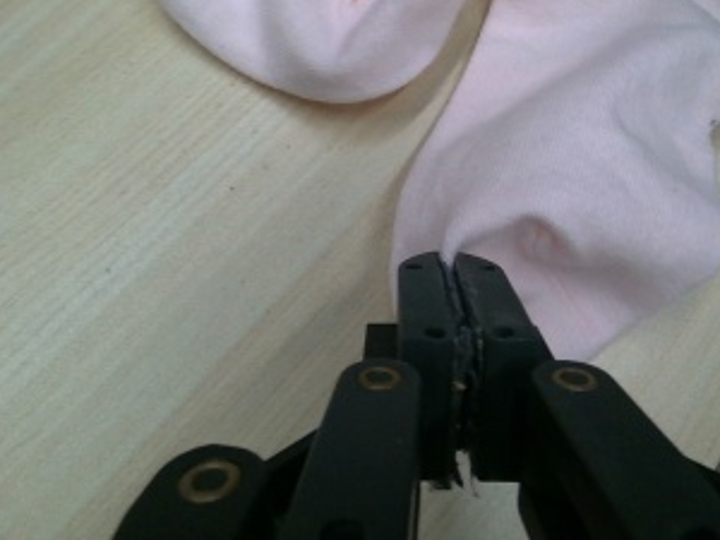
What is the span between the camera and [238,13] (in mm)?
140

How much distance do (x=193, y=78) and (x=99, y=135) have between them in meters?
0.027

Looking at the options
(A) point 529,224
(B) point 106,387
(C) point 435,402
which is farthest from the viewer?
(B) point 106,387

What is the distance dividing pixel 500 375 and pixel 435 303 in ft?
0.055

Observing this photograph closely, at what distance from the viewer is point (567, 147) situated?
9.7 cm

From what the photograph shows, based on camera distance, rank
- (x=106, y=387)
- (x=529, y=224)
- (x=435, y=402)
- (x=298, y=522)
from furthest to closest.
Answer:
1. (x=106, y=387)
2. (x=529, y=224)
3. (x=435, y=402)
4. (x=298, y=522)

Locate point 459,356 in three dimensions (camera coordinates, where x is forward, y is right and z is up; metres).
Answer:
(0.078, 0.015, -0.013)

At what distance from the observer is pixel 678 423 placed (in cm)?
12.2

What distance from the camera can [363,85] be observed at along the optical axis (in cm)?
12.7

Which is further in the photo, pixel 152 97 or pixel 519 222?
pixel 152 97

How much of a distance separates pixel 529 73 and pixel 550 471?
98 mm

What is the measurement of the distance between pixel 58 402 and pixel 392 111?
10.4 cm

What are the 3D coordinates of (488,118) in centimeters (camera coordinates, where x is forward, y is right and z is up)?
(12.0, 3.0, 3.5)

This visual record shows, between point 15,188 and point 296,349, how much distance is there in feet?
0.252

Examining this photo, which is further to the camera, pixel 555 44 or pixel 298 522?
pixel 555 44

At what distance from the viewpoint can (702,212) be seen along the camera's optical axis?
0.305ft

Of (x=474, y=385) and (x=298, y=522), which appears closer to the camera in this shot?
(x=298, y=522)

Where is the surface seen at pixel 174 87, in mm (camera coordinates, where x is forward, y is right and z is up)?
(137, -47, 47)

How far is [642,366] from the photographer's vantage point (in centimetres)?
12.5

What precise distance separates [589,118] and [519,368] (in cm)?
5.5

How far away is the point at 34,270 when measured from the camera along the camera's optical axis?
125 mm

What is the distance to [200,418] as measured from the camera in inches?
4.69

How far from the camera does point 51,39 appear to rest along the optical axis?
0.453 ft
